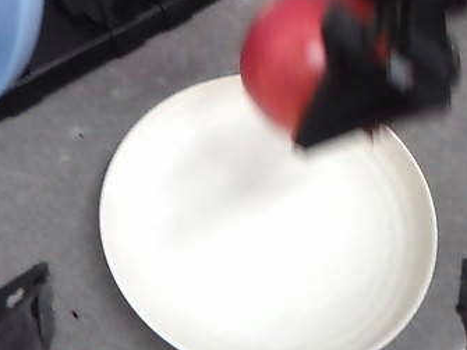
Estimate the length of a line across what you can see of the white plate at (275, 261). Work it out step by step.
True size: about 20.6 cm
Edges: (105, 179), (424, 292)
Size in pixels = sqrt((424 - 105)^2 + (292 - 179)^2) = 338 px
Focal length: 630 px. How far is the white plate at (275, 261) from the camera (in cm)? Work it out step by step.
Distance from the camera = focal length * true size / size in pixels = 630 * 20.6 / 338 = 38.4 cm
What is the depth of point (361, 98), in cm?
29.5
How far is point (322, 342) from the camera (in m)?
0.362
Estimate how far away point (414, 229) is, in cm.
40.1
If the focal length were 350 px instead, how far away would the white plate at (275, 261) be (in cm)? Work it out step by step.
Distance from the camera = focal length * true size / size in pixels = 350 * 20.6 / 338 = 21.3 cm
